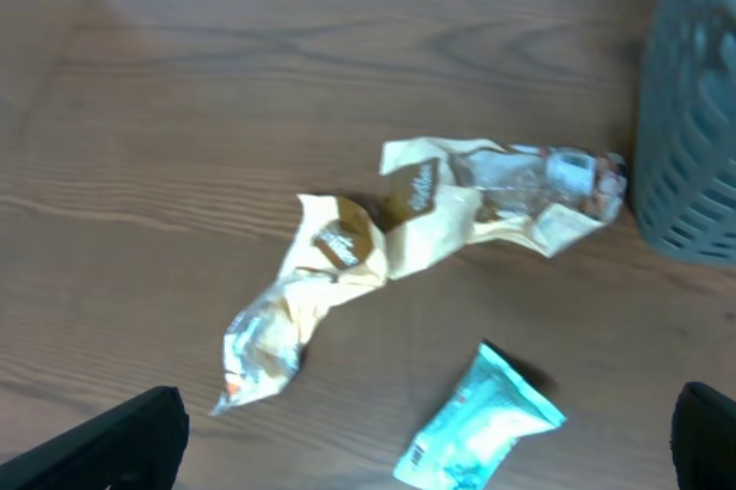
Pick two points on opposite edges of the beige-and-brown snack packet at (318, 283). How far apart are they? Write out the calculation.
Real size ≈ 18.5 cm
Edges: (255, 400), (360, 206)
Size in pixels = √((360 − 255)² + (400 − 206)²) = 221 px
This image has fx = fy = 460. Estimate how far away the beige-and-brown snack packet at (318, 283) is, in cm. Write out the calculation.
Depth = focal length × real size / size in pixels = 460 × 18.5 / 221 = 38.5 cm
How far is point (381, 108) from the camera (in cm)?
49.3
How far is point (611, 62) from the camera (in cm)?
46.4
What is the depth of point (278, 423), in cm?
40.0
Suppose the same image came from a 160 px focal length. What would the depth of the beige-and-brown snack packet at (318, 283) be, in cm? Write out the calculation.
Depth = focal length × real size / size in pixels = 160 × 18.5 / 221 = 13.4 cm
